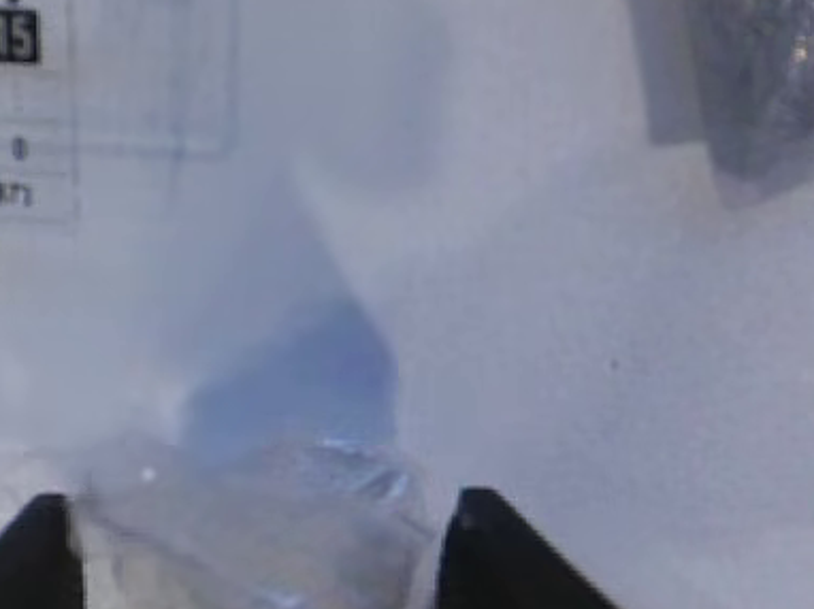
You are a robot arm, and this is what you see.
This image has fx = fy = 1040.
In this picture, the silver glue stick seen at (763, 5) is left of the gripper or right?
With respect to the fingers, the silver glue stick seen at (763, 5) is located on the right.
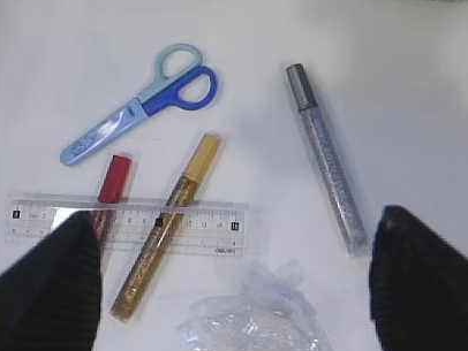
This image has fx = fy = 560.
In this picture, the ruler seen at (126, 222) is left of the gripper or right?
With respect to the fingers, the ruler seen at (126, 222) is located on the left.
